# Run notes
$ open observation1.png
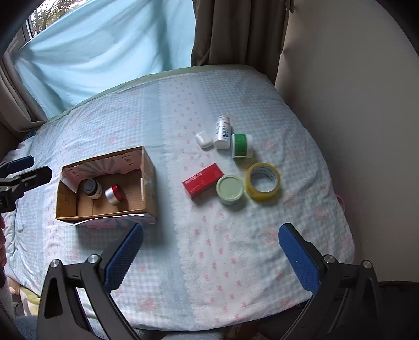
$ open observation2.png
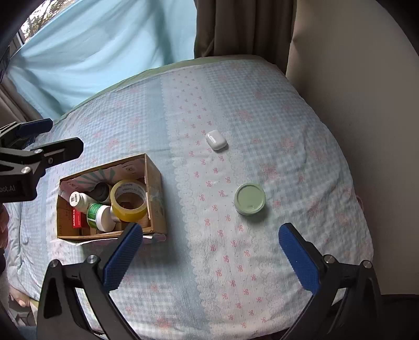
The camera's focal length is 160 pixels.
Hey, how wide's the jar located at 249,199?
6.9 cm
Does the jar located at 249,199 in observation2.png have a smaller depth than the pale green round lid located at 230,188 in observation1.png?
Yes
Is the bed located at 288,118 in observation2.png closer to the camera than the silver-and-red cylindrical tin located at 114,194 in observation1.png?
No
